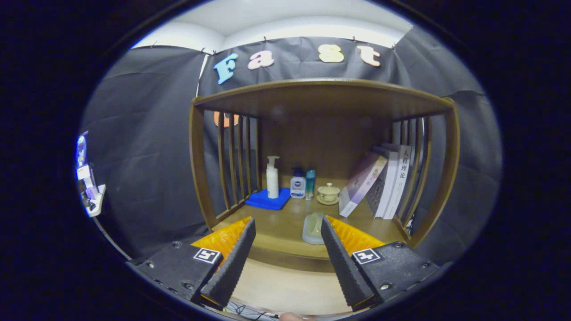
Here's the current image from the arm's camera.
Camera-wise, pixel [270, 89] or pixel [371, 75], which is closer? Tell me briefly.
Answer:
Pixel [270, 89], it seems.
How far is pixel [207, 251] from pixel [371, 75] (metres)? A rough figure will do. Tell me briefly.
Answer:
About 1.18m apart.
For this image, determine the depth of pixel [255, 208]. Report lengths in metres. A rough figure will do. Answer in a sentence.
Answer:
Its depth is about 0.47m.
